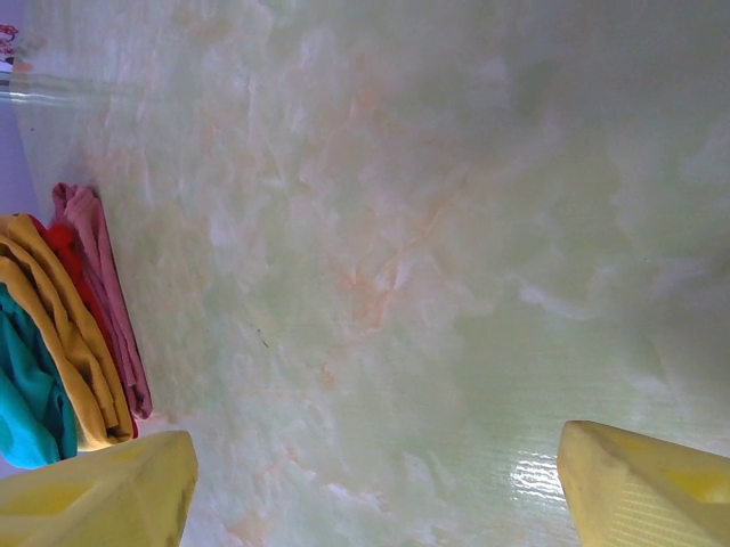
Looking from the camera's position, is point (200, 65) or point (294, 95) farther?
point (200, 65)

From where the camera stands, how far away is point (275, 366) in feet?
0.751

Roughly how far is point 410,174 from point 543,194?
0.045m

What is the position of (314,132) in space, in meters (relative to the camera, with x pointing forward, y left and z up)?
(0.176, 0.021, 0.056)

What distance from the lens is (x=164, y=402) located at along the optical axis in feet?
1.203

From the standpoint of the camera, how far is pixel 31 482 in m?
0.071

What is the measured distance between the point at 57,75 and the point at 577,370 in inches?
19.87

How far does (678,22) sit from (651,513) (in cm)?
9.4

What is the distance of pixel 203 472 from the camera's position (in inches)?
13.04

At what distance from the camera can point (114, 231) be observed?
0.377 metres

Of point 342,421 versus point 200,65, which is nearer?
point 342,421

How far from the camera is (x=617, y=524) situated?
0.241 ft

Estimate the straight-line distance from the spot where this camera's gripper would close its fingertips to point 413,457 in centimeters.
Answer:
8.5

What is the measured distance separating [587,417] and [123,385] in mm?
382

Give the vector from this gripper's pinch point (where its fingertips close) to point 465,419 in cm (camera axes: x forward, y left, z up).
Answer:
(5.6, -3.1, -1.3)

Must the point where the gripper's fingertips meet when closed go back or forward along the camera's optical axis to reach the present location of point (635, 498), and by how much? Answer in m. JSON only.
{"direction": "back", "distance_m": 0.025}

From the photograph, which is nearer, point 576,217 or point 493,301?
point 576,217

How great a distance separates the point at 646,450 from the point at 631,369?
3.9cm

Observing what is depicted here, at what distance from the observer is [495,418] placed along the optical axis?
140mm

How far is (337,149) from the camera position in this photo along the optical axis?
168 millimetres

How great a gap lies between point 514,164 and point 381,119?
0.169 ft

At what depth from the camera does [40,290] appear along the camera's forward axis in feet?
1.153

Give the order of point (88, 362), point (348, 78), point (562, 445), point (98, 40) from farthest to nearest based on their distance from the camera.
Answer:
point (88, 362), point (98, 40), point (348, 78), point (562, 445)

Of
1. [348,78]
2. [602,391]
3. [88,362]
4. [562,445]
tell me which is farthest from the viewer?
[88,362]

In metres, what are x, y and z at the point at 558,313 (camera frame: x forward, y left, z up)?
(0.120, -0.052, -0.011)

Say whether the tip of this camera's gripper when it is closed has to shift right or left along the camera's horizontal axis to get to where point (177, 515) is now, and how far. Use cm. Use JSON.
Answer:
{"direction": "left", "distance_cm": 4.0}

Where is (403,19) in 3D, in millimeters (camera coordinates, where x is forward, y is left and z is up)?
(137, -11, 79)
